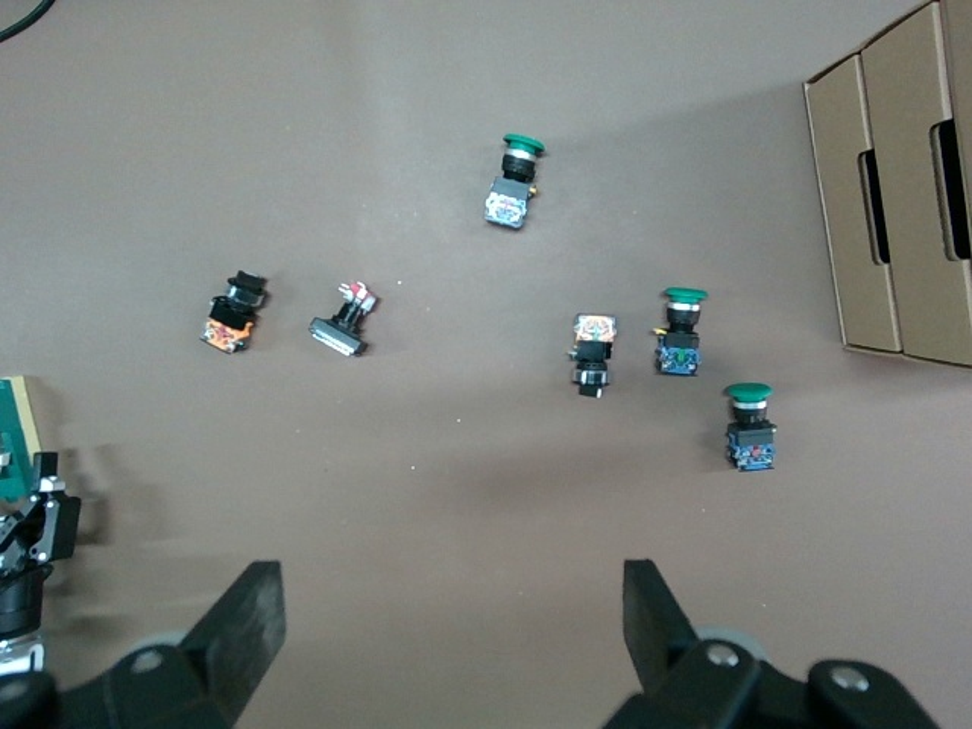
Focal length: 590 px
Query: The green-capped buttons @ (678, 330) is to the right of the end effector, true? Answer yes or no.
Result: Yes.
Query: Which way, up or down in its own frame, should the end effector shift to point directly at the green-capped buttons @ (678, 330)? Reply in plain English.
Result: In the gripper frame, pointing straight at the green-capped buttons @ (678, 330) requires the gripper to move up.
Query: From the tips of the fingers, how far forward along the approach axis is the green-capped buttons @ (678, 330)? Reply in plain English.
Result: Along the tool axis, the green-capped buttons @ (678, 330) sits beyond the tool tip by 37.9 centimeters.
